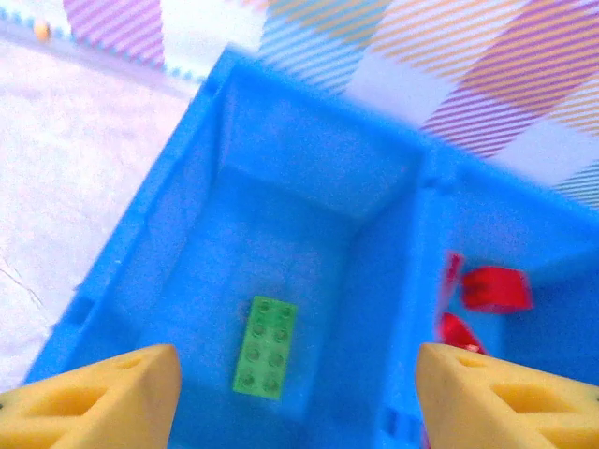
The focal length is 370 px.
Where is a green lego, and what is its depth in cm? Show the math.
Location: (267, 340)
Edge pixels: (255, 395), (275, 300)
Span in the image = √((275 − 255)² + (395 − 300)²) = 97 px
Real span ≈ 6.2 cm
Depth = focal length × real span / span in the image = 370 × 6.2 / 97 = 23.6 cm
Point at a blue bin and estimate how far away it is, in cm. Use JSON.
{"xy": [285, 194], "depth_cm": 31.5}
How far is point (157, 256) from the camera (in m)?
0.215
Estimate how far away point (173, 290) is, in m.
0.264
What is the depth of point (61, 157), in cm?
28.8
